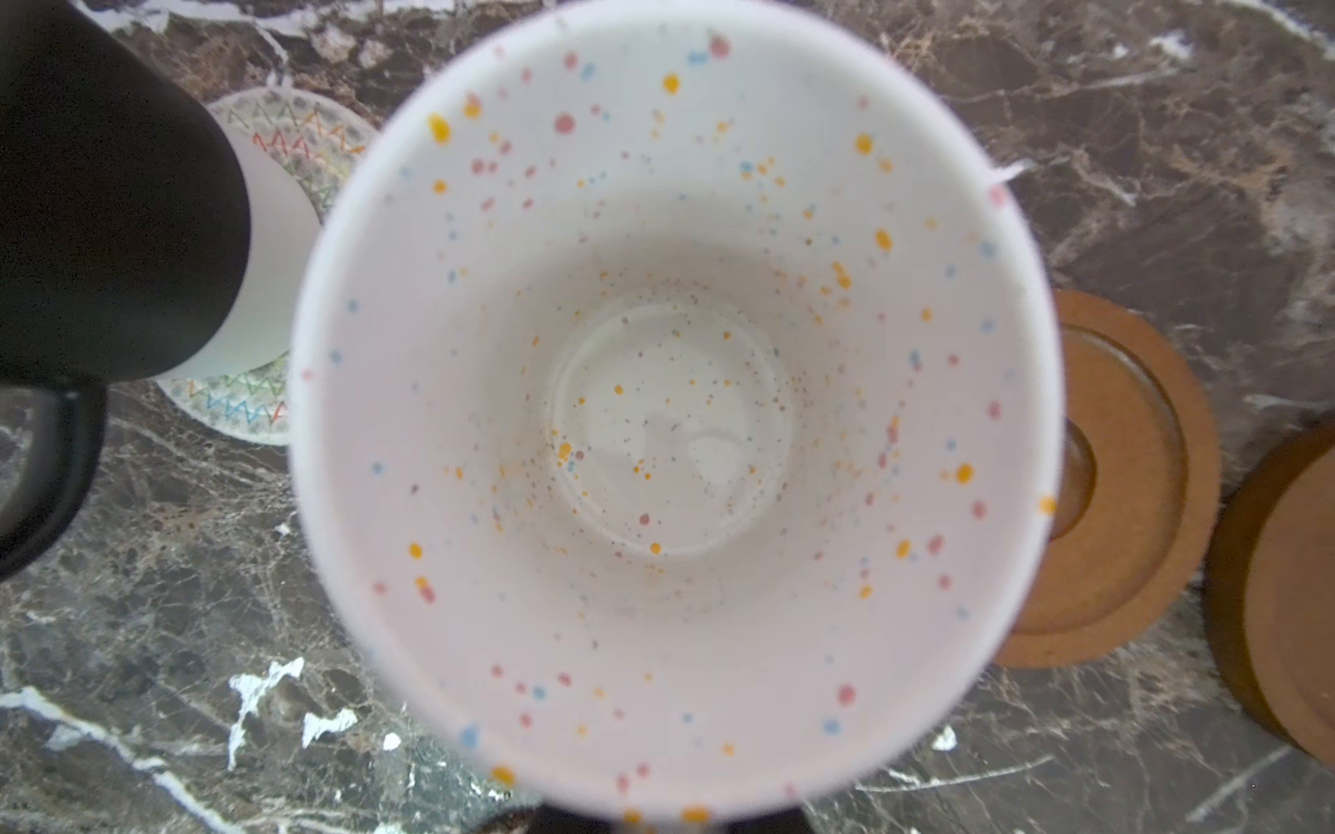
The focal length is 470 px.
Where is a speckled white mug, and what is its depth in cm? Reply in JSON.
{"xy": [678, 357], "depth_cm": 13.6}
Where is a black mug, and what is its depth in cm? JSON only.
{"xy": [122, 183], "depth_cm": 9.0}
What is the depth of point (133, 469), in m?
0.162
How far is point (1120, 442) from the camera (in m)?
0.145
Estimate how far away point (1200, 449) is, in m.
0.143
